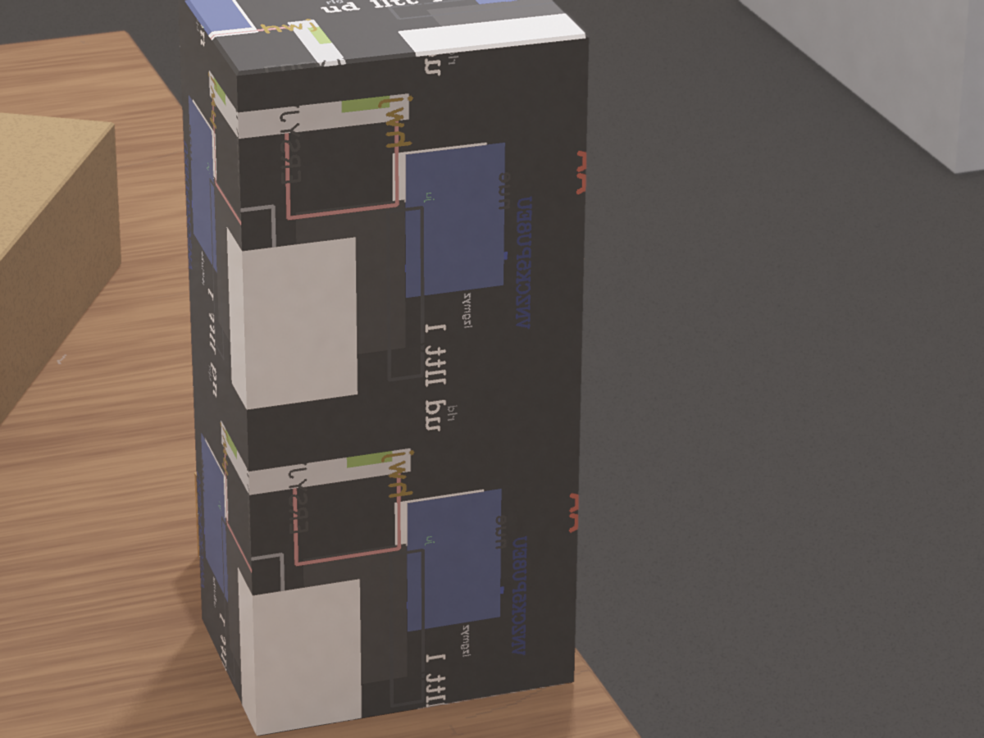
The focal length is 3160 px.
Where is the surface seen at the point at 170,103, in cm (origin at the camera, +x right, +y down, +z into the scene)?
(-11.8, -9.8, 116.5)

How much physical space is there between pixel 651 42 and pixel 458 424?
237.1 cm

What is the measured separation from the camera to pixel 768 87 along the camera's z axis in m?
3.000

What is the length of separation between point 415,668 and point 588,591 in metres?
1.369

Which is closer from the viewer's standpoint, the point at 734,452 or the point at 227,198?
the point at 227,198

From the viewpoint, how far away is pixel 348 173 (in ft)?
2.383

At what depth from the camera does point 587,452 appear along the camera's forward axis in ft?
7.667

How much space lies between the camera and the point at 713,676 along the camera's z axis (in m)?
2.059

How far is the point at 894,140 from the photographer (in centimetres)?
288.3

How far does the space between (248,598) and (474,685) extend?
2.60 inches

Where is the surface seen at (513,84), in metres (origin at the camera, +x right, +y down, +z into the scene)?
(0.005, -0.066, 0.730)

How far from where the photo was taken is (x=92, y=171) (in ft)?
3.268

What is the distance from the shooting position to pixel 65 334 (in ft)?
3.233

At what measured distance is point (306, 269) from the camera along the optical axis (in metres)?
0.734

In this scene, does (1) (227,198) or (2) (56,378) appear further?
(2) (56,378)

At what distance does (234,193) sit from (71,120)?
30.2cm

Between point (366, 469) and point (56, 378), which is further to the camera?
point (56, 378)
